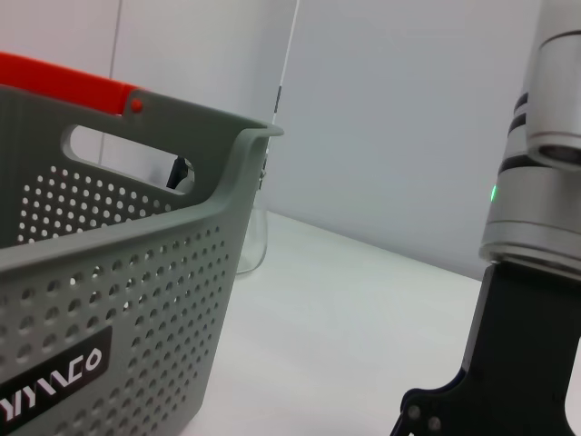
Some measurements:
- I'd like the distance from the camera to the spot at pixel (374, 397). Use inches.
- 16.5 in.
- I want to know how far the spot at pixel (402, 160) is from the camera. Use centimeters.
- 82.4 cm.
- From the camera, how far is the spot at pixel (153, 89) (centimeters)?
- 61.0 cm.
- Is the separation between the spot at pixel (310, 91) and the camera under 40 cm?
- Nope.
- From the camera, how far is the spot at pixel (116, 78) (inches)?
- 21.8 in.
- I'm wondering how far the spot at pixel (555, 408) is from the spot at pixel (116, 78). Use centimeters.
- 48.0 cm.
